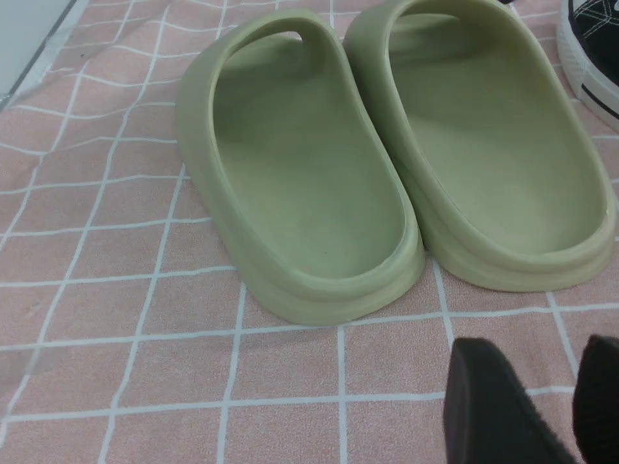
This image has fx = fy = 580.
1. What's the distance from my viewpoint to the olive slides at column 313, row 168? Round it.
Roughly 32 centimeters.
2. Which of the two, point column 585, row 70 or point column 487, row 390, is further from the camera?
Point column 585, row 70.
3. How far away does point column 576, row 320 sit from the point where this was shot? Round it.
Roughly 25 centimeters.
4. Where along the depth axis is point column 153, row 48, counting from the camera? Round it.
Roughly 49 centimeters.
